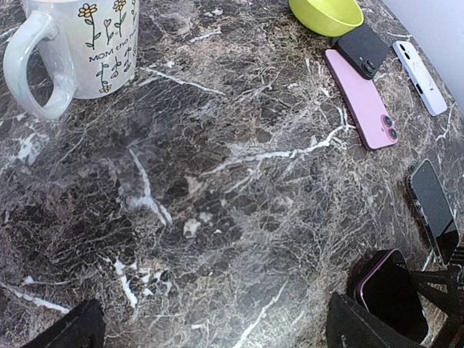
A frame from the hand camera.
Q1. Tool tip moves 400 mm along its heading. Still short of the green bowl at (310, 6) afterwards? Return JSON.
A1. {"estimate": false}

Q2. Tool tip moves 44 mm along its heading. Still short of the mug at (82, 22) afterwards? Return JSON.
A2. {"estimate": true}

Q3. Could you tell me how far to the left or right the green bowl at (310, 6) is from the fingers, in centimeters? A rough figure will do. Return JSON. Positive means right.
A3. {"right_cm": 12}

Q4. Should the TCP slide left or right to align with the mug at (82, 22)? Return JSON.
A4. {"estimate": "left"}

